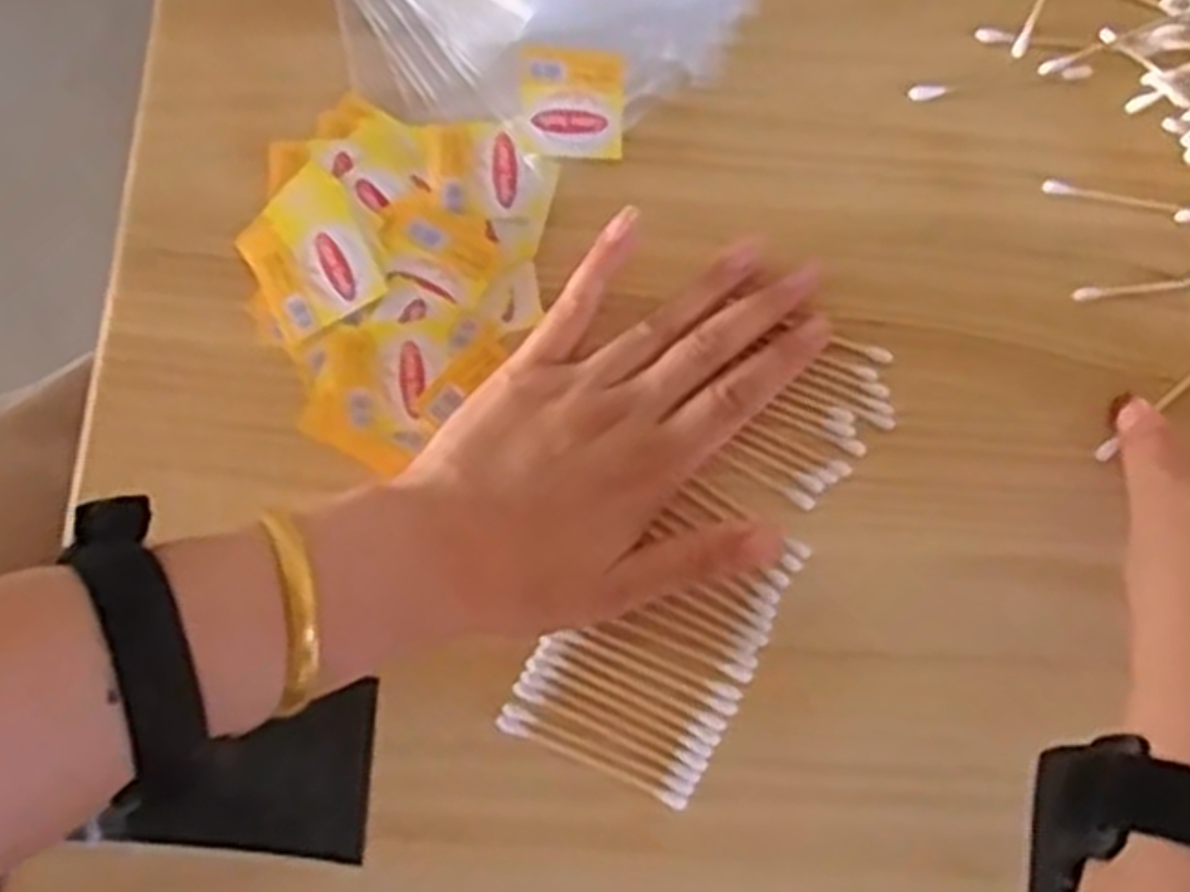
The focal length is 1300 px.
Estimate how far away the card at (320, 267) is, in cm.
49.5
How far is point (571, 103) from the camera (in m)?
0.503
